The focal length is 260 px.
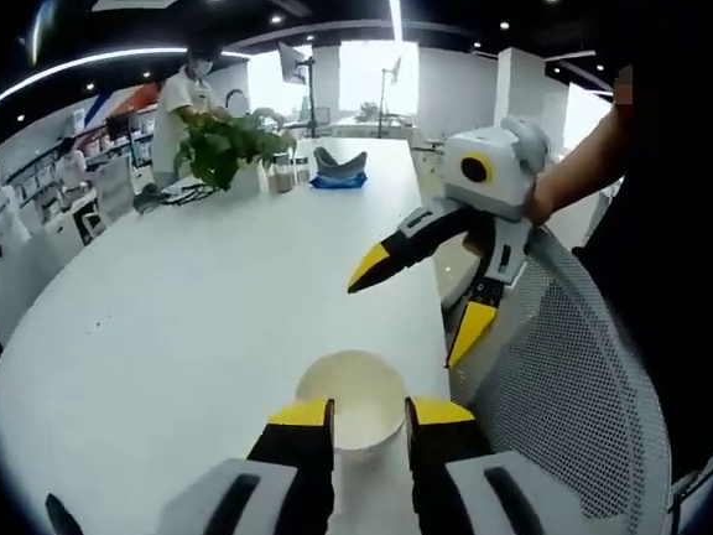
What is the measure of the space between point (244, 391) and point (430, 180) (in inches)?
150.92

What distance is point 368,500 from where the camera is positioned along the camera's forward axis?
0.547ft

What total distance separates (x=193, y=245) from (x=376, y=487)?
0.602 metres

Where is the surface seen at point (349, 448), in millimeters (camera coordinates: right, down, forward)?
(-5, 104, 125)

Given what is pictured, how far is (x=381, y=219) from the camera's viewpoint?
0.617m

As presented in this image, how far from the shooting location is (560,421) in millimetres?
159

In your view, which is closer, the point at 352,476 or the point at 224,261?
the point at 352,476

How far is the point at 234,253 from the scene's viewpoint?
1.659 ft

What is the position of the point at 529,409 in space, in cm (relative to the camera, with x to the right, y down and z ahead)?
(18.5, 15.2, 20.6)

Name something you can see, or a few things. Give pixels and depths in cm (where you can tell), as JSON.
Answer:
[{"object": "grey mesh chair", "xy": [572, 401]}, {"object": "potted plant", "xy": [222, 146], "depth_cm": 60.0}]

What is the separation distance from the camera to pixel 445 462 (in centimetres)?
5.8

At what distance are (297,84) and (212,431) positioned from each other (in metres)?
2.384

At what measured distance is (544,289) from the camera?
244 millimetres

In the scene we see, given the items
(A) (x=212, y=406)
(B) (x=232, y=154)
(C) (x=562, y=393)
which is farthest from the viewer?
(B) (x=232, y=154)

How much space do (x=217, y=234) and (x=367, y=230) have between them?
1.203 feet

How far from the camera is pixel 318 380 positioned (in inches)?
6.50

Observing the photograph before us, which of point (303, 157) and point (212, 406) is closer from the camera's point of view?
point (212, 406)

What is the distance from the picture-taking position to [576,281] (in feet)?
0.631
